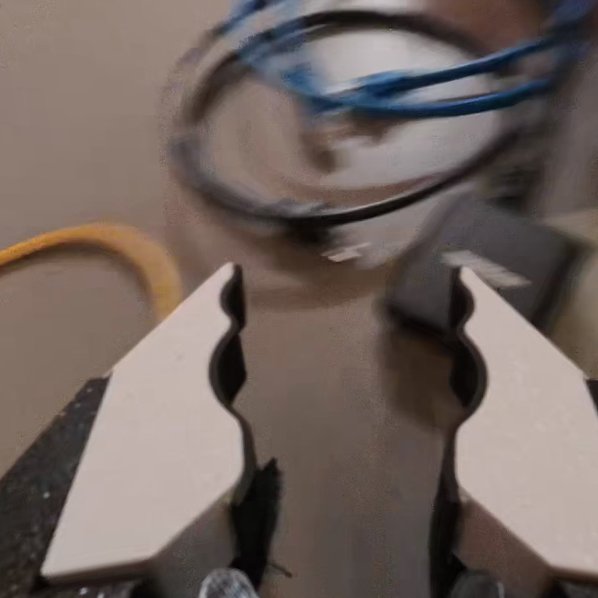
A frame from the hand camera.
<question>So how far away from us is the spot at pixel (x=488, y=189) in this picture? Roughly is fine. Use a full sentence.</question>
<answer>Along the camera's viewing axis, the spot at pixel (x=488, y=189) is 20cm out.</answer>
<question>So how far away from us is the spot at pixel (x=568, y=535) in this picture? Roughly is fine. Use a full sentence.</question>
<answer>Along the camera's viewing axis, the spot at pixel (x=568, y=535) is 6cm out.</answer>
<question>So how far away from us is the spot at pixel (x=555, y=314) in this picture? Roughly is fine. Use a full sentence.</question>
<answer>Along the camera's viewing axis, the spot at pixel (x=555, y=314) is 17cm out.</answer>
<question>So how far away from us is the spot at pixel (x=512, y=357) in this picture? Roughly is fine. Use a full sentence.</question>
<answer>Along the camera's viewing axis, the spot at pixel (x=512, y=357) is 9cm out.</answer>
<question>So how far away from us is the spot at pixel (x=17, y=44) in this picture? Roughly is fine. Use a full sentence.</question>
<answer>Along the camera's viewing axis, the spot at pixel (x=17, y=44) is 32cm out.</answer>
